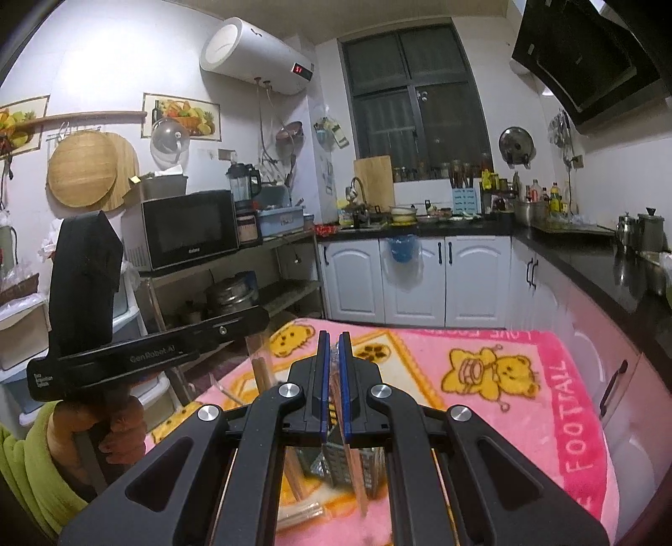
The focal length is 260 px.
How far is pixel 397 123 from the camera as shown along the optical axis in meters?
1.94

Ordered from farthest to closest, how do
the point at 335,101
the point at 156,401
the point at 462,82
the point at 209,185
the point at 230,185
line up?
the point at 335,101, the point at 462,82, the point at 209,185, the point at 230,185, the point at 156,401

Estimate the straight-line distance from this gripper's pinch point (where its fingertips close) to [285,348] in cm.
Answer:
58.2

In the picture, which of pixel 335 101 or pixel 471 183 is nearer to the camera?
pixel 471 183

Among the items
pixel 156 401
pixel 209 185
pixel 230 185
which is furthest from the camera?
pixel 209 185

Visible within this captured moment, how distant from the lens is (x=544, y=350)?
0.44 meters

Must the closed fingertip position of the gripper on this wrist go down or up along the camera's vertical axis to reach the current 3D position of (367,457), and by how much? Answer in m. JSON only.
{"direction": "down", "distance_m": 0.155}

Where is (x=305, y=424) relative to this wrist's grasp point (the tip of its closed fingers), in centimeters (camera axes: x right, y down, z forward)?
(-0.9, 0.8, -6.0)

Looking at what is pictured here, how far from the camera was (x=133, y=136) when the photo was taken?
0.87 meters

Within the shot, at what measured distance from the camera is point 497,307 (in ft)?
4.41

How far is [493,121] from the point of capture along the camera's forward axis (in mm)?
1431

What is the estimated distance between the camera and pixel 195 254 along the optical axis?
0.91 metres

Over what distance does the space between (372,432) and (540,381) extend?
51.8 cm

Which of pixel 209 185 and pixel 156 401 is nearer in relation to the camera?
pixel 156 401

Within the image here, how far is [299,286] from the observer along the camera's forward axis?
172.5cm

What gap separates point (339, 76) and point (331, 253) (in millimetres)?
1674

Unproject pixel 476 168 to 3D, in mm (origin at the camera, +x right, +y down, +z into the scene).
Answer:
(1098, -825, 1632)

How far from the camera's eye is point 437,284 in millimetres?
1491

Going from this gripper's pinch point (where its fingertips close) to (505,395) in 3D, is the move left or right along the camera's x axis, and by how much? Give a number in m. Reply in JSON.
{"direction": "right", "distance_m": 0.315}

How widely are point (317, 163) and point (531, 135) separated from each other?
1.76m

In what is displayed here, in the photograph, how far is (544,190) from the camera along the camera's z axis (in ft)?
4.08

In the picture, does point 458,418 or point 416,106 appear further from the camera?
point 416,106

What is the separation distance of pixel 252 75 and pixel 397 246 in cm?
151.6

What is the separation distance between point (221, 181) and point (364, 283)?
1150 mm

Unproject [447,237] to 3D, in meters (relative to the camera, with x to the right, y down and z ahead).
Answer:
(0.661, -0.227, 1.379)

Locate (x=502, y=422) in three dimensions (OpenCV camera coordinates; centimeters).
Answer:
(27.7, 24.0, 30.6)

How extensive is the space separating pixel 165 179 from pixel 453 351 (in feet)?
3.57
